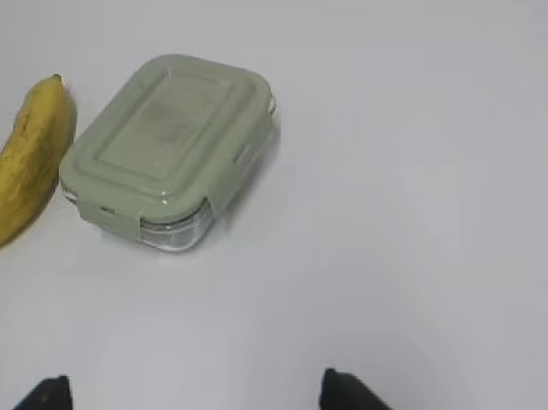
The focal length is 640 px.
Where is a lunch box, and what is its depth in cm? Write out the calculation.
Location: (168, 128)
Edge pixels: (108, 231), (232, 67)
Apparent span = sqrt((232 - 108)^2 + (231 - 67)^2) = 206 px
Physical span: about 14.0 cm
Depth = focal length * physical span / apparent span = 640 * 14.0 / 206 = 43.5 cm
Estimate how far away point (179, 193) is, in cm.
37.4
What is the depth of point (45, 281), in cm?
42.4
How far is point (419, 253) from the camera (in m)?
0.399
